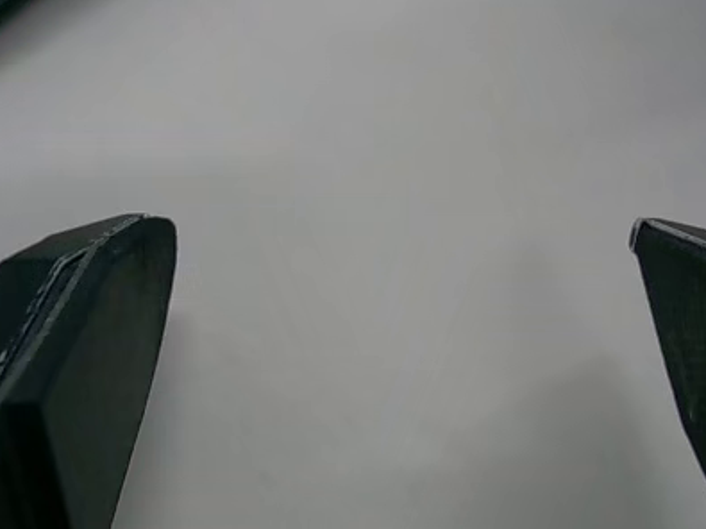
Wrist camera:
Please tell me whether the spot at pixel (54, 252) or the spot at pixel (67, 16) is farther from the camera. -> spot at pixel (67, 16)
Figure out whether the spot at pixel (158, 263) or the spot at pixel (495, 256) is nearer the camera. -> spot at pixel (158, 263)
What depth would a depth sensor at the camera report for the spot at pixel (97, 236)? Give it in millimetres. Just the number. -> 81
